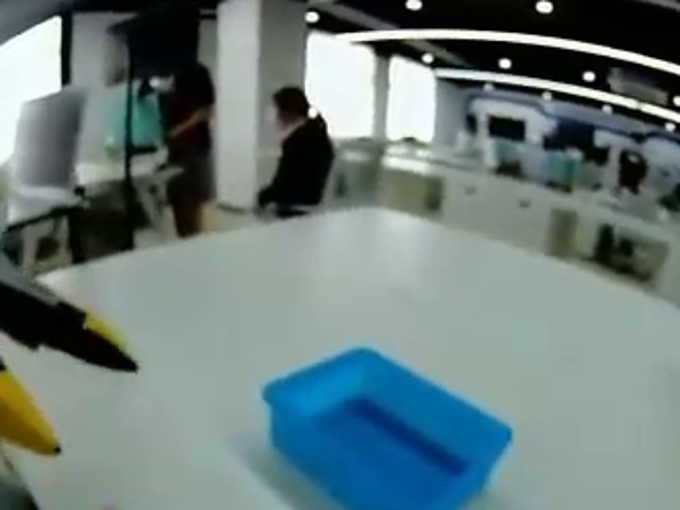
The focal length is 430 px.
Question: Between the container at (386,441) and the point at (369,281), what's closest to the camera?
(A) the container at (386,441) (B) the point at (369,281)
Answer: (A)

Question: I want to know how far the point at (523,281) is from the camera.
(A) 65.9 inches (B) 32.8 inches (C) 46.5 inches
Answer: (B)

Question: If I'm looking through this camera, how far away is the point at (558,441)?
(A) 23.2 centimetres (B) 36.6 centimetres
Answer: (B)

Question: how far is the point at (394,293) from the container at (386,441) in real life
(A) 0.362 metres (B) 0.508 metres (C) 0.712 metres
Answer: (A)

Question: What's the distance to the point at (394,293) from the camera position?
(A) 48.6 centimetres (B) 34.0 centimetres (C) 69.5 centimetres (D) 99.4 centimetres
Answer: (C)

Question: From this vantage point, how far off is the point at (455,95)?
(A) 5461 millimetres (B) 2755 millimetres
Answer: (A)

